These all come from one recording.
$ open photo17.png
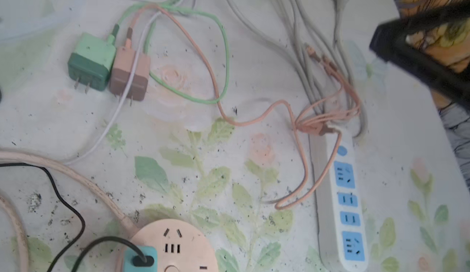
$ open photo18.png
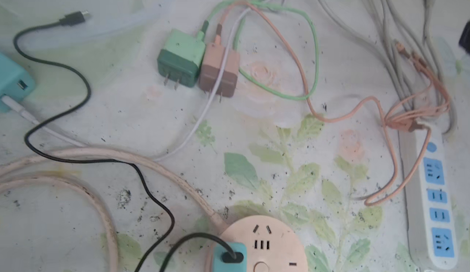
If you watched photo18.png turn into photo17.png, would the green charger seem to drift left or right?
left
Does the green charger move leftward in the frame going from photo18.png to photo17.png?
yes
